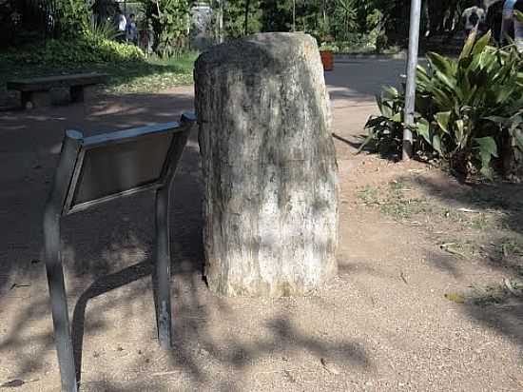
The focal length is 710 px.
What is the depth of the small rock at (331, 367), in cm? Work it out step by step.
Endpoints: (321, 357), (338, 374)
True size ≈ 9.6 cm
Size in the image = √((338 − 321)² + (374 − 357)²) = 24 px
Depth = focal length × true size / size in the image = 710 × 9.6 / 24 = 284.0 cm
